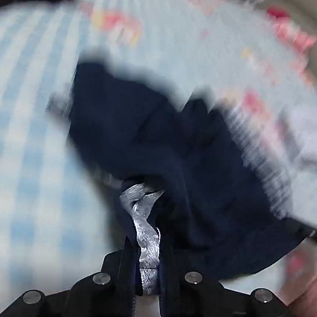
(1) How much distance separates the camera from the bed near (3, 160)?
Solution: 13.5 cm
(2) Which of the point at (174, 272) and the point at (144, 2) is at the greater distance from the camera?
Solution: the point at (144, 2)
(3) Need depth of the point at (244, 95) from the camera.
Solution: 46.0 cm
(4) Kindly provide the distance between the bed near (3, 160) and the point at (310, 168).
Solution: 56.6 cm
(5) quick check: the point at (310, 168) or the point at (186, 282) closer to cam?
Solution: the point at (186, 282)
